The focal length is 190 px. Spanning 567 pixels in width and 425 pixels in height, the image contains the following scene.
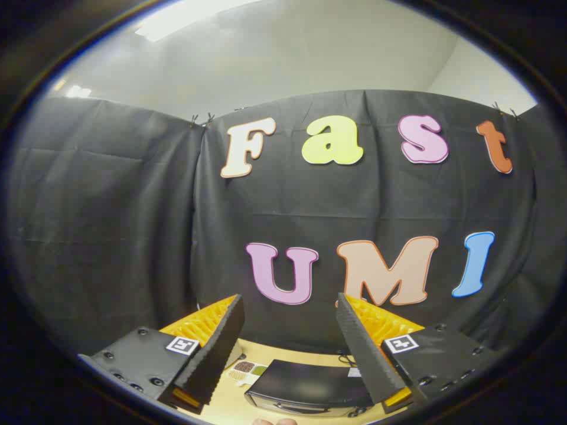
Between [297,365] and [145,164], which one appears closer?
[297,365]

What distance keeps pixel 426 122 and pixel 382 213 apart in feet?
1.646

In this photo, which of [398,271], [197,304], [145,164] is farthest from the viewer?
[197,304]

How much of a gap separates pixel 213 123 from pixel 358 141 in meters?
0.780

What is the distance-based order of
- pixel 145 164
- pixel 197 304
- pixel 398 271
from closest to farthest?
pixel 398 271 → pixel 145 164 → pixel 197 304

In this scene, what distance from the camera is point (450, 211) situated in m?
0.513

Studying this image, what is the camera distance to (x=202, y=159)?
91.9 cm

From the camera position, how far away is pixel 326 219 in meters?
0.682

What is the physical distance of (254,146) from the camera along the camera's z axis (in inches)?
32.17

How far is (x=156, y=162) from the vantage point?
2.494ft

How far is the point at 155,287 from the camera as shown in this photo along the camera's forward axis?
0.706 meters

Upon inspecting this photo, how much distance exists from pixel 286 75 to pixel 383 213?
90.7 cm

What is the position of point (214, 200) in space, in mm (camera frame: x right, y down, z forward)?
(-326, -64, 868)

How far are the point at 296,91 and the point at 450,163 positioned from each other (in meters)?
0.806

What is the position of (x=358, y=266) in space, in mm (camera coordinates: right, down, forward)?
(264, 220, 628)

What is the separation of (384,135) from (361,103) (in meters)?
0.211

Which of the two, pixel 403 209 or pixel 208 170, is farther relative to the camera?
pixel 208 170

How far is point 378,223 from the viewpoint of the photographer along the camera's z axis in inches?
24.23

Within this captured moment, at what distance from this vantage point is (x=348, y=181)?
0.663 m

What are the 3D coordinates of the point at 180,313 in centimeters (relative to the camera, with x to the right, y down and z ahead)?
(-55.7, 60.0, 78.1)

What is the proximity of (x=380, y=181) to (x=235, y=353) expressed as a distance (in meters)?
1.002

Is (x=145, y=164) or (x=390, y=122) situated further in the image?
(x=145, y=164)

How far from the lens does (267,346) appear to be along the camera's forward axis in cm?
74.6
